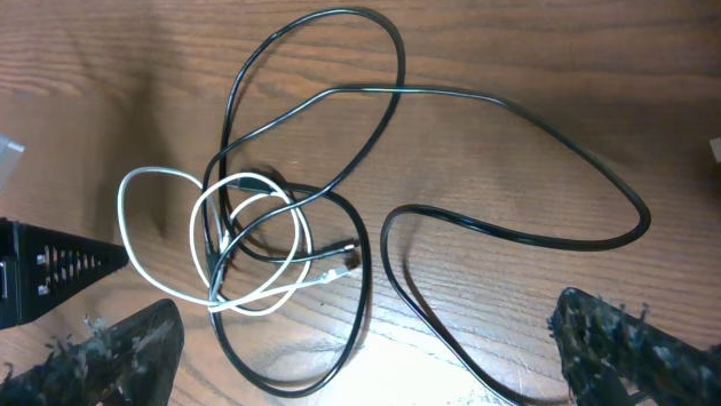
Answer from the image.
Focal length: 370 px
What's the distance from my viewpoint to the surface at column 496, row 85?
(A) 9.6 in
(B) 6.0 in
A
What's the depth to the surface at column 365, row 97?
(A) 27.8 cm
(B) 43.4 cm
A
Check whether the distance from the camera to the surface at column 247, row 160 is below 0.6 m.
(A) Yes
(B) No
A
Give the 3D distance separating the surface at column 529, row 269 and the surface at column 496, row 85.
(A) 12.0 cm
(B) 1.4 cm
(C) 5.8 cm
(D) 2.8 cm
A
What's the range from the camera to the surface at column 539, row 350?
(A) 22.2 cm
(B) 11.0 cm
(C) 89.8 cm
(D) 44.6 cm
A
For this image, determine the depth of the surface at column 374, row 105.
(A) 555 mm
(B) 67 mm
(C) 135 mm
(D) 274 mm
D
